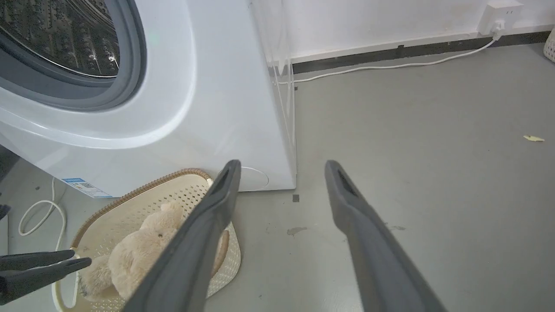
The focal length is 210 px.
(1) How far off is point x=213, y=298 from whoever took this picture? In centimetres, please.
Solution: Estimated at 42.7 cm.
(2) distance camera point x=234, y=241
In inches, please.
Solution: Roughly 15.7 in from the viewpoint.
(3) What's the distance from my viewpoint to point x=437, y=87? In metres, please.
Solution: That's 0.656 m.
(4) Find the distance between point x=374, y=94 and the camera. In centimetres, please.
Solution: Its depth is about 69.7 cm.
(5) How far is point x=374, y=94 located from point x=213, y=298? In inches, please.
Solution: Around 28.4 in, point to point.
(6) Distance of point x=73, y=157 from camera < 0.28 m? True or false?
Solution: false
